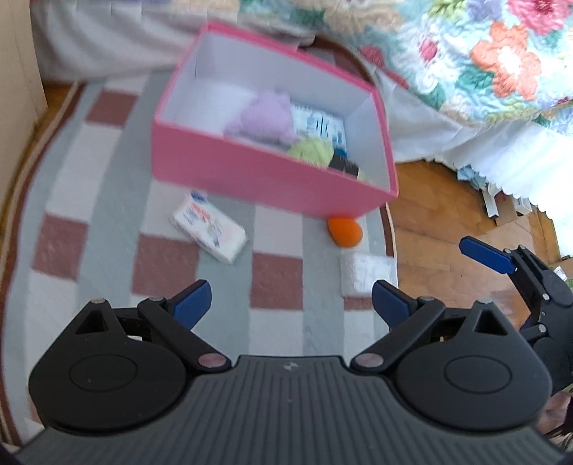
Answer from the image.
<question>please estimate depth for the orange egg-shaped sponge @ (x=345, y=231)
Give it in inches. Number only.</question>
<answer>14.0</answer>
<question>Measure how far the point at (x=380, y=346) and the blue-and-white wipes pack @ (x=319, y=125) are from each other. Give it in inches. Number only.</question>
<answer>15.7</answer>
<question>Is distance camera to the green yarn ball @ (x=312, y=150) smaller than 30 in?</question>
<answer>Yep.</answer>
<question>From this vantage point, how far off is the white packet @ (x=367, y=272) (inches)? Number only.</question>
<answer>13.7</answer>
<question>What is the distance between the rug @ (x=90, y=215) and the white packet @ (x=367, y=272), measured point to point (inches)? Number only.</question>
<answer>14.0</answer>
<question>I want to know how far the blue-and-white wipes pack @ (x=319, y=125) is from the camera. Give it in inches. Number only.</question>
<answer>16.4</answer>
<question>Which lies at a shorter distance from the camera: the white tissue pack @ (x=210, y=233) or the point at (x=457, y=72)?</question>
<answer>white tissue pack @ (x=210, y=233)</answer>
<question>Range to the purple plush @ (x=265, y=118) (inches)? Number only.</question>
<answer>13.8</answer>
